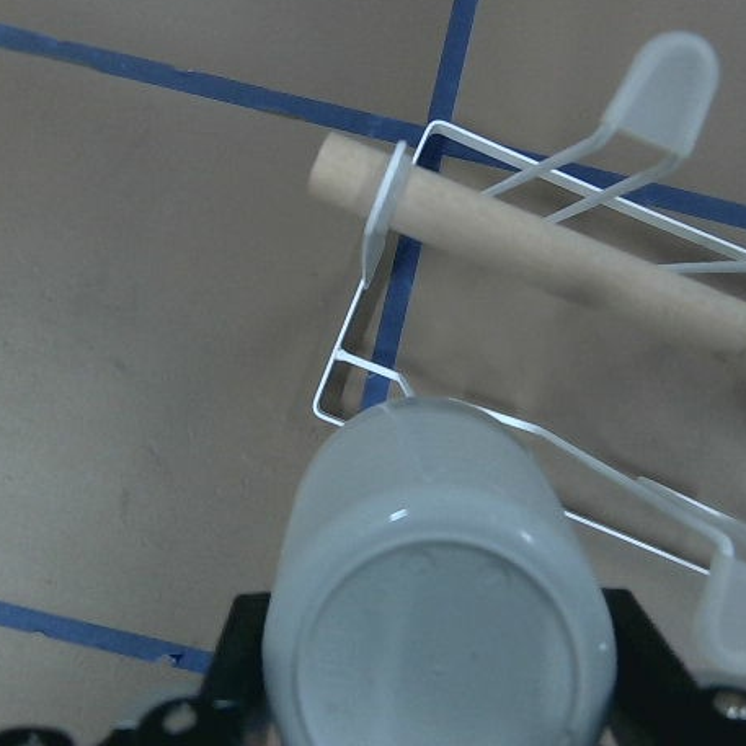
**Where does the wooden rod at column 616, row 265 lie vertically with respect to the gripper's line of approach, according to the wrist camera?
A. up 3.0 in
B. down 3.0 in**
A. up 3.0 in

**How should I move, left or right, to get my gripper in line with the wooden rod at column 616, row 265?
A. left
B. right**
B. right

